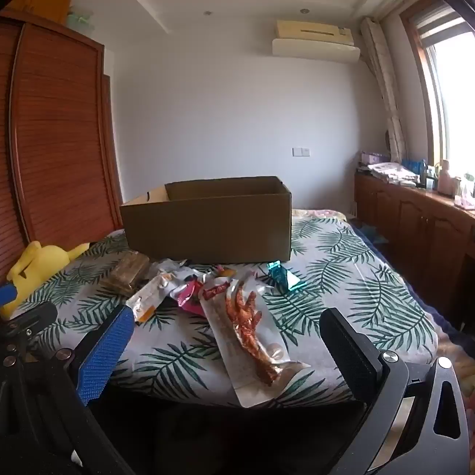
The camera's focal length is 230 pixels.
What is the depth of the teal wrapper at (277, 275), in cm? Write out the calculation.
True size ~ 5.6 cm
Opposite edges: (267, 267), (296, 290)
Apparent size = sqrt((296 - 267)**2 + (290 - 267)**2) = 37 px
Depth = focal length * true size / apparent size = 230 * 5.6 / 37 = 34.8 cm
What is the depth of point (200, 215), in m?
0.365
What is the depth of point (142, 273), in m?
0.358
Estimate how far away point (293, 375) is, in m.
0.165
